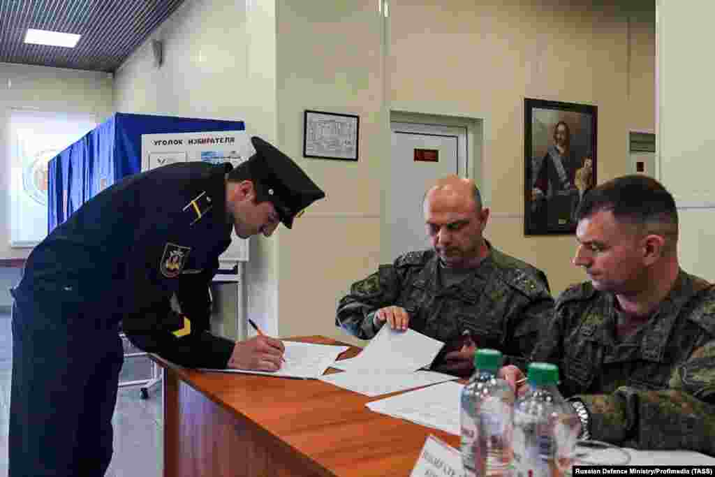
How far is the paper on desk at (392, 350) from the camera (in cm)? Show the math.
Endpoints: (340, 362), (431, 364)
Actual size ≈ 26.1 cm
Size in pixels = √((431 - 340)² + (364 - 362)²) = 91 px
Focal length ≈ 620 px
Distance from the camera = focal length × actual size / size in pixels = 620 × 26.1 / 91 = 177.8 cm
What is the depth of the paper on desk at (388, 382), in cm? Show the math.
Endpoints: (321, 379), (457, 379)
Actual size ≈ 35.3 cm
Size in pixels = 457 - 321 = 136 px
Distance from the camera = focal length × actual size / size in pixels = 620 × 35.3 / 136 = 160.9 cm
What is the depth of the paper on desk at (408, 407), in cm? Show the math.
Endpoints: (366, 404), (459, 431)
Actual size ≈ 21.1 cm
Size in pixels = √((459 - 366)² + (431 - 404)²) = 97 px
Distance from the camera = focal length × actual size / size in pixels = 620 × 21.1 / 97 = 134.9 cm
